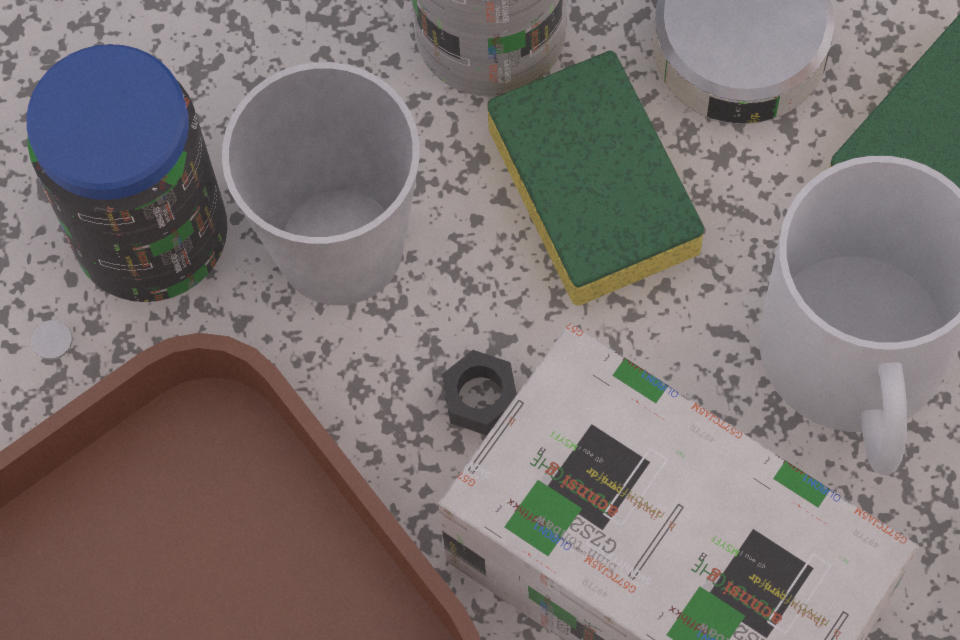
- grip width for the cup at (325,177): 8.4 cm.
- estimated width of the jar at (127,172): 7.2 cm.
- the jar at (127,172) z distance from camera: 109.1 cm.
